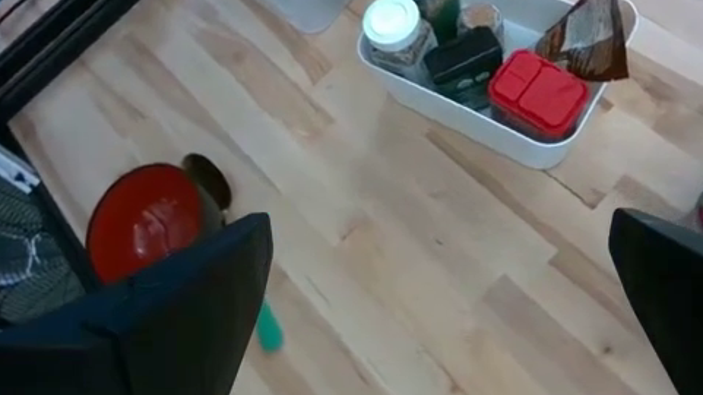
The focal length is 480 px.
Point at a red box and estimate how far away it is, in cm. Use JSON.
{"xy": [538, 95], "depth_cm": 34.2}
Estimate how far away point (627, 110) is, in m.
0.412
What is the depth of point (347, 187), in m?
0.445
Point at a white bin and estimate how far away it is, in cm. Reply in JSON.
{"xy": [532, 10], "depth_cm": 43.4}
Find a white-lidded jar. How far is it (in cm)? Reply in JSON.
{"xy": [396, 28], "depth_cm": 35.8}
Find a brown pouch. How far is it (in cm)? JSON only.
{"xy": [580, 44], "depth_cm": 36.7}
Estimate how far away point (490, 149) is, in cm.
42.7
